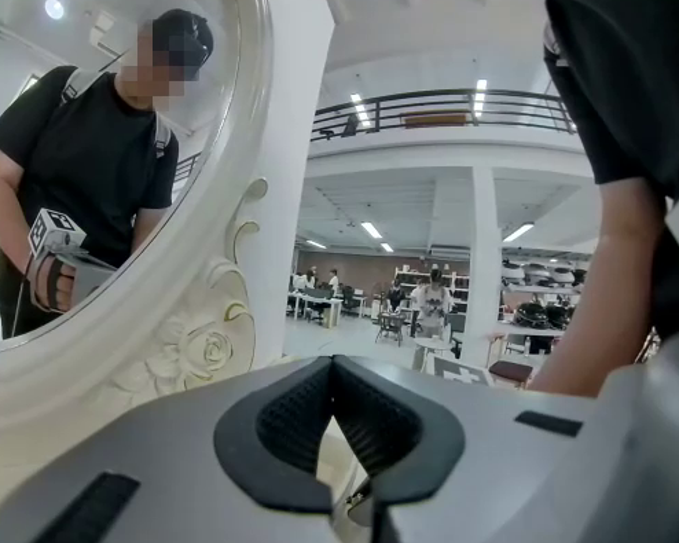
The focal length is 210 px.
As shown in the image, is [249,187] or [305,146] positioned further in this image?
[305,146]

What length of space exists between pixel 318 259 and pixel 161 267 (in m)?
5.481

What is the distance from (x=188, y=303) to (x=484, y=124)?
11.638 ft

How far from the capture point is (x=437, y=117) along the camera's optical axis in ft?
7.632

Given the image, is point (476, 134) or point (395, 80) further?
point (395, 80)

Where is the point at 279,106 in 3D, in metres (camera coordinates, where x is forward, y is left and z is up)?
(0.315, 0.111, 0.309)

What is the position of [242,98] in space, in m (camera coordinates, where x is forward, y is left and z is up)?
(0.208, 0.128, 0.229)

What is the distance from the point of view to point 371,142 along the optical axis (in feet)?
7.845

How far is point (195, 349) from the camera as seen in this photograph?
186 mm

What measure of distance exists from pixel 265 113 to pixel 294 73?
23.9cm

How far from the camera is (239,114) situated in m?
0.207

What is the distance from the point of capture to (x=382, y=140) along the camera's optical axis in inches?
91.64

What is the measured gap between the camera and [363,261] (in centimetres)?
546.4

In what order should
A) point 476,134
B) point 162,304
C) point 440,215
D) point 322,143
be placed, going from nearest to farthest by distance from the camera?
1. point 162,304
2. point 476,134
3. point 322,143
4. point 440,215

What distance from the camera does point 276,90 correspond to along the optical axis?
0.970 feet

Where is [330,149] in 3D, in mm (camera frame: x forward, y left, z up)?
(2639, 119, 1722)

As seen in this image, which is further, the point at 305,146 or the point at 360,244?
the point at 360,244

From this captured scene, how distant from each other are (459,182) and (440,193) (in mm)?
480

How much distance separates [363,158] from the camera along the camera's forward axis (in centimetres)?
250.9

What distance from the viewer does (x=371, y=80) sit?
2.852 metres

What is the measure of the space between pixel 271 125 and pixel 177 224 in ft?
0.833

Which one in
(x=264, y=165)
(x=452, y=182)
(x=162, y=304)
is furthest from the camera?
(x=452, y=182)

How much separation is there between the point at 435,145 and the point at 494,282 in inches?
66.54
